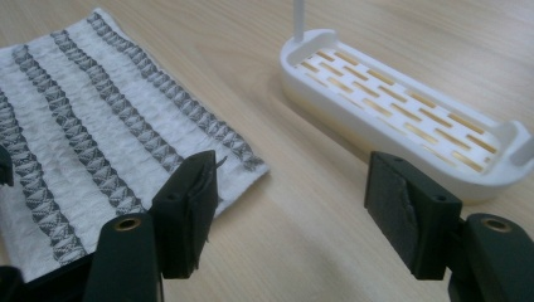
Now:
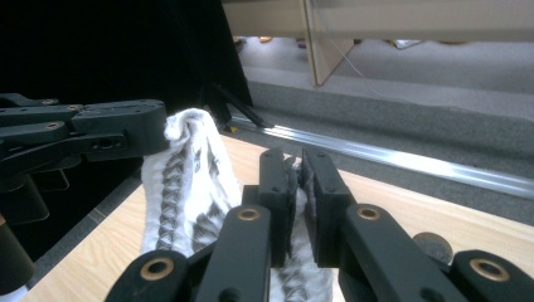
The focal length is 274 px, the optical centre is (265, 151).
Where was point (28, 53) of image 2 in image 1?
out of view
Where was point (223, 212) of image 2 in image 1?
moved
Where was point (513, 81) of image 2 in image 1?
out of view
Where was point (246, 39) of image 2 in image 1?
out of view
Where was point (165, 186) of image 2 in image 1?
moved
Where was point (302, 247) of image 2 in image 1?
moved
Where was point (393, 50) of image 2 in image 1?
out of view
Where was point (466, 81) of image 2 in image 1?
out of view
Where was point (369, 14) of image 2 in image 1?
out of view
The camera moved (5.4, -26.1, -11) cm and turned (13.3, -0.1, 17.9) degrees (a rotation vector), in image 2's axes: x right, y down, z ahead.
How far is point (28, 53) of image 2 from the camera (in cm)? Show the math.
Same point in image 1: out of view, so can't triangulate
Depth by eye ≈ 95.6 cm
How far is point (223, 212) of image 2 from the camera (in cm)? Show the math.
Same point in image 1: it moved, so can't triangulate
Depth by eye ≈ 9.8 cm
